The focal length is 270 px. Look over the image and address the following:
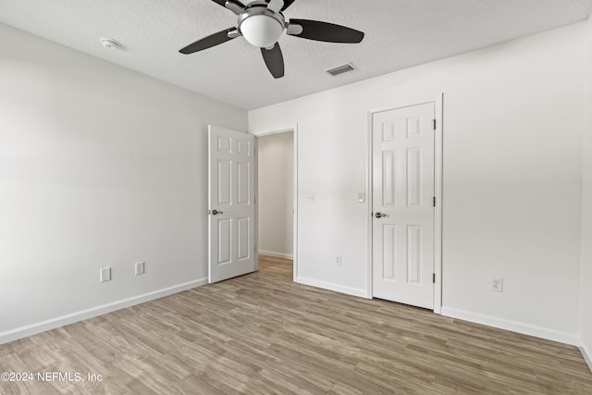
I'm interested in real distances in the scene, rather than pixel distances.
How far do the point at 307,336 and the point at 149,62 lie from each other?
3048 mm

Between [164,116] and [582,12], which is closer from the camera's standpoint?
[582,12]

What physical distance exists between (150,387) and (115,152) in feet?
7.32

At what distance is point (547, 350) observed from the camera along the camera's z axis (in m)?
2.08

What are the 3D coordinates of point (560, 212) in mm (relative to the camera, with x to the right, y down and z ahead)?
(2132, 119, 2191)

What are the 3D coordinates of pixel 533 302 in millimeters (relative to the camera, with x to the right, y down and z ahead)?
(1997, 880, 2285)

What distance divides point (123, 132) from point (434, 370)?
11.5 feet

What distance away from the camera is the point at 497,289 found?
2434mm

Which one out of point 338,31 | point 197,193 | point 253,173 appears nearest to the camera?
point 338,31

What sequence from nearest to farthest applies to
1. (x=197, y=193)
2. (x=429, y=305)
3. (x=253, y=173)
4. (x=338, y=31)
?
(x=338, y=31) < (x=429, y=305) < (x=197, y=193) < (x=253, y=173)

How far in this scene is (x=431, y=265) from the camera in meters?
2.77

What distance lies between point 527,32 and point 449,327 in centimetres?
261

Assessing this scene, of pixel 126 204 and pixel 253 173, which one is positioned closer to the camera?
pixel 126 204

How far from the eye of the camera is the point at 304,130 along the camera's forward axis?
12.2 feet

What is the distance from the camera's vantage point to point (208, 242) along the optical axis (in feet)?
12.1

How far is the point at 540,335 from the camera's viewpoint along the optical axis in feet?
7.37

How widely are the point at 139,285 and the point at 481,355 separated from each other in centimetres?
328

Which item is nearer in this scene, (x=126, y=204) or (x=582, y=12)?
(x=582, y=12)

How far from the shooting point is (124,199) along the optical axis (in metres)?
2.89

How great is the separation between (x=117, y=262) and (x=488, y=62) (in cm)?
412

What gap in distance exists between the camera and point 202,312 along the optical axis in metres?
2.77

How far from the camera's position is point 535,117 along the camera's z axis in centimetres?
229

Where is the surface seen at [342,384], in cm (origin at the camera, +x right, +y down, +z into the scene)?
(29, 117, 170)
